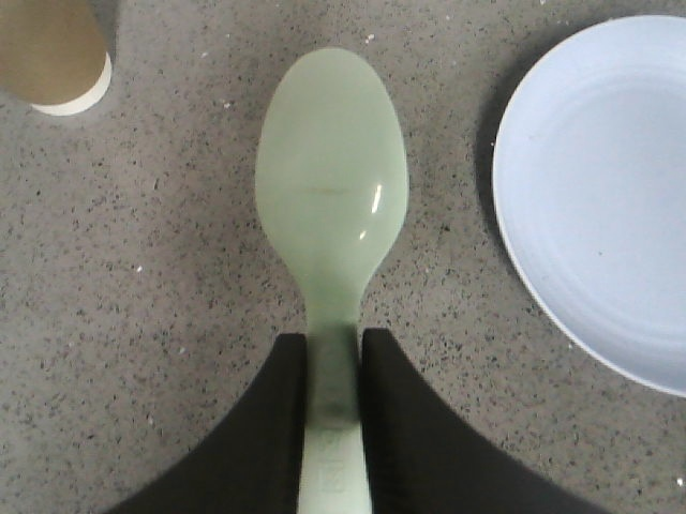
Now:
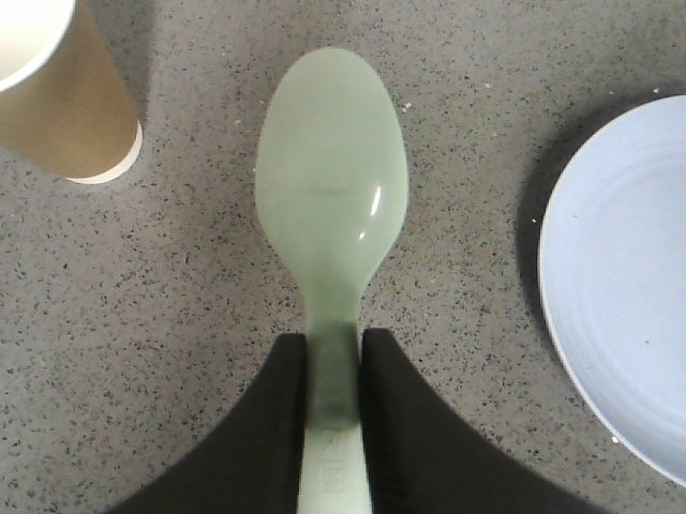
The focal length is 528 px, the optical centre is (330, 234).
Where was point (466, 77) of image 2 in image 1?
[427, 10]
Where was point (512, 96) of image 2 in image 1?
[472, 27]
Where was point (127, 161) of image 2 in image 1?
[96, 90]
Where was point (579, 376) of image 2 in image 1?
[532, 281]
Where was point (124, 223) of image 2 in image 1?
[95, 151]
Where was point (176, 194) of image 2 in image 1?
[145, 124]
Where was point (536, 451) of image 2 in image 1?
[494, 356]
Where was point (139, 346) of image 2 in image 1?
[112, 266]
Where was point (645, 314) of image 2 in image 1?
[599, 227]
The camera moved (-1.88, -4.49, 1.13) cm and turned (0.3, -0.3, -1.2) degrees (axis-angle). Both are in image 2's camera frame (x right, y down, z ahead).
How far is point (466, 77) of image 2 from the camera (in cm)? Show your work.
In image 1: (427, 10)
Lens distortion: small
With the camera's turn undone = (427, 10) rotated by (-0.3, 0.3, 1.2) degrees = (434, 15)
Shift in y = 15 − 77 = -62 px
Pixels from centre = 15 − 234 = -219 px
Depth = (focal length × move down − pixels from centre × move ahead) / shift = (528 × (-4.49) − (-219) × 1.13) / (-62) = (-2370.72 − (-247.47)) / (-62) = -2123.25 / (-62) = 34.2 cm
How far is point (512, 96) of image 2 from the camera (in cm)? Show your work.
In image 1: (472, 27)
Lens distortion: small
With the camera's turn undone = (472, 27) rotated by (-0.3, 0.3, 1.2) degrees = (479, 33)
Shift in y = 33 − 96 = -63 px
Pixels from centre = 33 − 234 = -201 px
Depth = (focal length × move down − pixels from centre × move ahead) / shift = (528 × (-4.49) − (-201) × 1.13) / (-63) = (-2370.72 − (-227.13)) / (-63) = -2143.59 / (-63) = 34.0 cm
